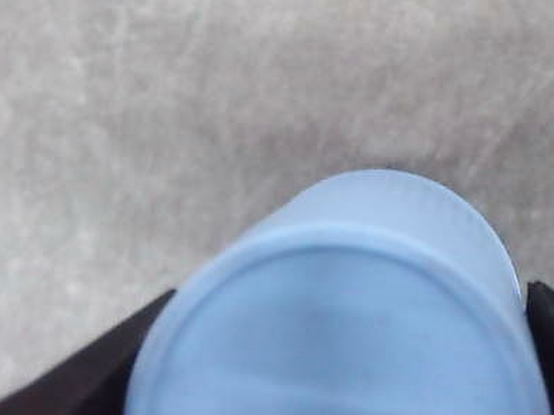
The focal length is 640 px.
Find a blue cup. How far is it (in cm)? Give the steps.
Position in the image: (347, 355)
Edge pixels: (149, 334), (529, 334)
Apparent span = 529 - 149 = 380 px
Physical span ≈ 5.2 cm
Depth = focal length · physical span / apparent span = 640 · 5.2 / 380 = 8.8 cm
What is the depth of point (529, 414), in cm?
8.3
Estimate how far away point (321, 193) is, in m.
0.167
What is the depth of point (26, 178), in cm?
20.5
